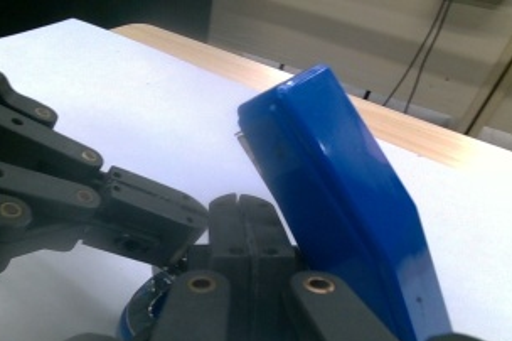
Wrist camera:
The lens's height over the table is 0.142 m.
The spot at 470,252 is 0.000 m above the table.
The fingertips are 0.059 m off the table.
